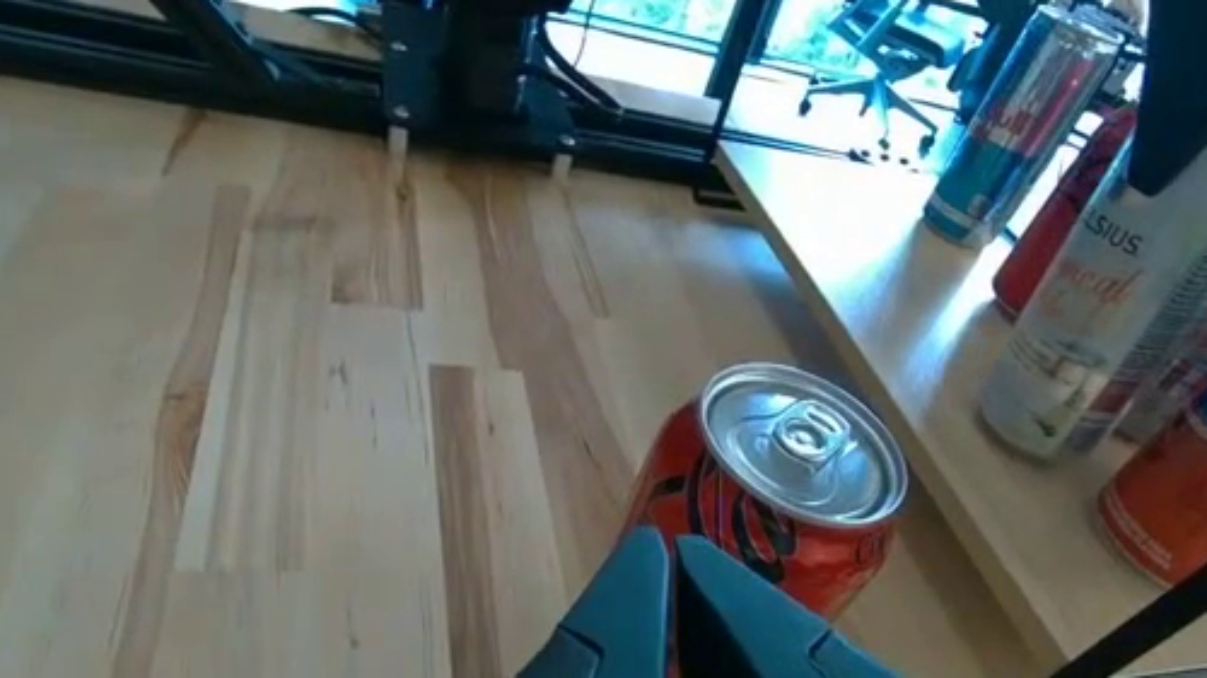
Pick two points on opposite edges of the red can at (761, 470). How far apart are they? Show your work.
Physical size ≈ 5.9 cm
Edge pixels: (662, 427), (892, 527)
Apparent size = sqrt((892 - 662)^2 + (527 - 427)^2) = 251 px
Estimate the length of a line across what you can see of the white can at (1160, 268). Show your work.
Physical size ≈ 6.1 cm
Edge pixels: (1086, 210), (1205, 304)
Apparent size = sqrt((1205 - 1086)^2 + (304 - 210)^2) = 152 px
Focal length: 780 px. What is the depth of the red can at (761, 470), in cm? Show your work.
Distance = focal length * physical size / apparent size = 780 * 5.9 / 251 = 18.3 cm
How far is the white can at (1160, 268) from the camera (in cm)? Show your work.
Distance = focal length * physical size / apparent size = 780 * 6.1 / 152 = 31.3 cm
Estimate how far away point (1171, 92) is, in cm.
26.1
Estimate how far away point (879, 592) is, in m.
0.33
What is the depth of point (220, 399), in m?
0.31
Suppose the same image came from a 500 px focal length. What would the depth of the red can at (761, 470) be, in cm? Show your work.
Distance = focal length * physical size / apparent size = 500 * 5.9 / 251 = 11.8 cm
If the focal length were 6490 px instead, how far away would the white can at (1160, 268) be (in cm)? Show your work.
Distance = focal length * physical size / apparent size = 6490 * 6.1 / 152 = 260.5 cm
